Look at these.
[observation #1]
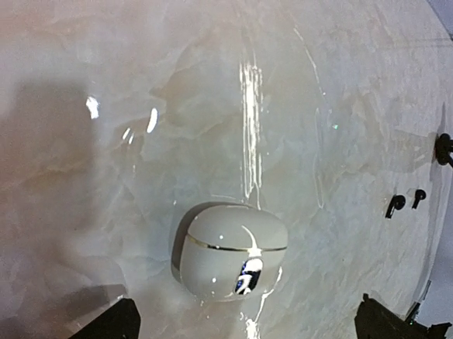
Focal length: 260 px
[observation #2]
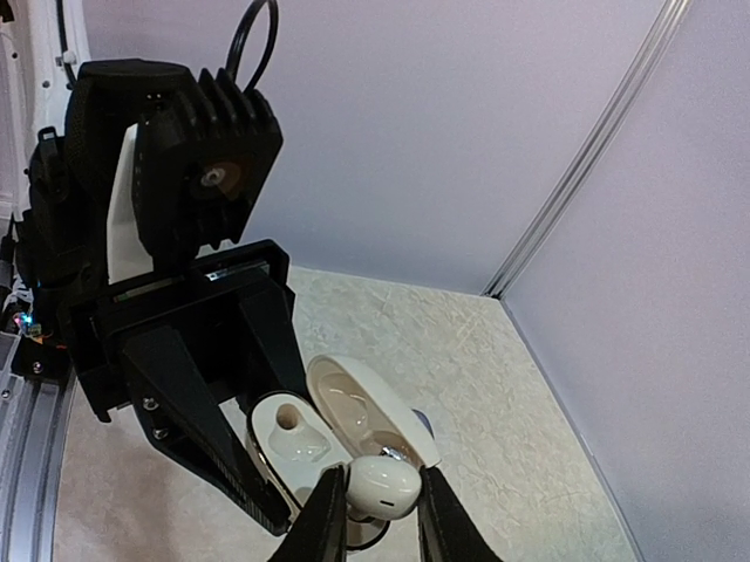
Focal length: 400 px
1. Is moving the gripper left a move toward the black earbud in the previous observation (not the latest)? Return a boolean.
False
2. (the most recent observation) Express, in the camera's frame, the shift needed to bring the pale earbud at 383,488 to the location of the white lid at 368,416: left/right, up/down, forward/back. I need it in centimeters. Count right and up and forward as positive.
[-0.4, +0.8, +2.9]
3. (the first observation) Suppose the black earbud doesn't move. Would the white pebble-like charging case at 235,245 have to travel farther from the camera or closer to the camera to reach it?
farther
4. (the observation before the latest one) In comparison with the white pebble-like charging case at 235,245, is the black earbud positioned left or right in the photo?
right
